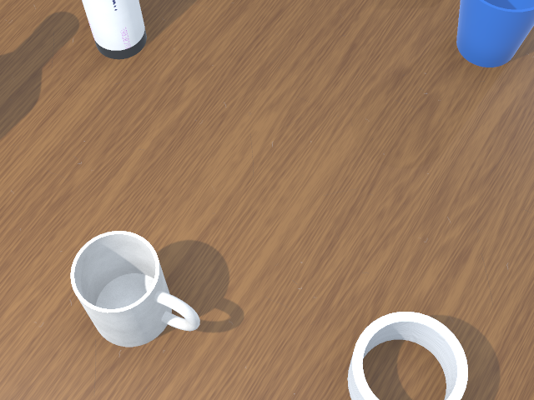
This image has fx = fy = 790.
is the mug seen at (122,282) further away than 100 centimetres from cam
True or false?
false
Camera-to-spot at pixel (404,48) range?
85.2 centimetres
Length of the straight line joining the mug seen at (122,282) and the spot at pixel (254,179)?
16.3 centimetres
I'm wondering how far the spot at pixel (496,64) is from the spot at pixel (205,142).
31.7 centimetres
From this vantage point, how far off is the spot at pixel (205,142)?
79.9 centimetres
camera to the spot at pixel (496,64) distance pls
83.4 centimetres
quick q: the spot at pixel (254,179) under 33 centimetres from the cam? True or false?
false
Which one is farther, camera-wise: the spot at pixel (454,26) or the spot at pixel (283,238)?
the spot at pixel (454,26)
